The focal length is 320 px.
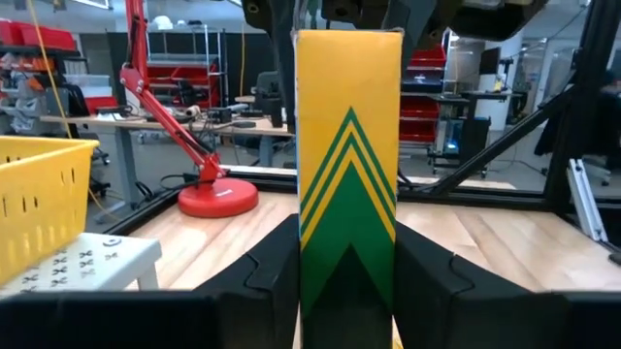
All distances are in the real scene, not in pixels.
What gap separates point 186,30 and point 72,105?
2739 mm

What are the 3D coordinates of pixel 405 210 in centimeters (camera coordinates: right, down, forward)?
(17.4, 6.3, 59.5)

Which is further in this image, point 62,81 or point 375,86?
point 62,81

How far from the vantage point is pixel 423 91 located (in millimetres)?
3680

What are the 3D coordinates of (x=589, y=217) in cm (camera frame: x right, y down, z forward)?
(46.4, 6.8, 52.1)

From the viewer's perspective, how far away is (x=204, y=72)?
4376 mm

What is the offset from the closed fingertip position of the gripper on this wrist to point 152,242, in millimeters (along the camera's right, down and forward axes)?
(-107, 21, 80)

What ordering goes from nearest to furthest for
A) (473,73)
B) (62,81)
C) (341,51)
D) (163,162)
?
(341,51), (62,81), (163,162), (473,73)

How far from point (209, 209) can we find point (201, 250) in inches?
4.45

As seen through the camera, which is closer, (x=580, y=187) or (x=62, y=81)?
(x=580, y=187)

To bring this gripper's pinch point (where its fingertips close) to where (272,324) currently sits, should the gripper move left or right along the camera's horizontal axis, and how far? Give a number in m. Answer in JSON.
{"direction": "left", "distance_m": 0.018}

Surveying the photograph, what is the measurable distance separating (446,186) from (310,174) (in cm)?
61.3

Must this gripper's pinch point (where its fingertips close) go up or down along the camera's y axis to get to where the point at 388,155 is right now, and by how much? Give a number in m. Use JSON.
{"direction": "up", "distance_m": 0.025}

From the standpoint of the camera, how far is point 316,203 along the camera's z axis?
0.273 ft

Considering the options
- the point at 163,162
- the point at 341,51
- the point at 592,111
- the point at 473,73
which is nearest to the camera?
the point at 341,51

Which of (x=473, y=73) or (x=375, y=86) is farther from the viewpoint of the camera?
(x=473, y=73)

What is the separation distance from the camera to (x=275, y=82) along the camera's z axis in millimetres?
2581

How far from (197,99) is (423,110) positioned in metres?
2.51

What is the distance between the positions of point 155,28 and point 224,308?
5.36 metres

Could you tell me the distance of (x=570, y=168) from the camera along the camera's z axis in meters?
0.57

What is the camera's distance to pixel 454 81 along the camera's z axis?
368.2cm

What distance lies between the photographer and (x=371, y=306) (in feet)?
0.28

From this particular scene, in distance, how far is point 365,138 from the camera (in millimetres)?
81

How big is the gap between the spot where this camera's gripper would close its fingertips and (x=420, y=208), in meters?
0.53

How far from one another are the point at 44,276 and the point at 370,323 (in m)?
0.16

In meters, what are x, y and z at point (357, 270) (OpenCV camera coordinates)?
(0.012, 0.025, 0.085)

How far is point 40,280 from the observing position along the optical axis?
150mm
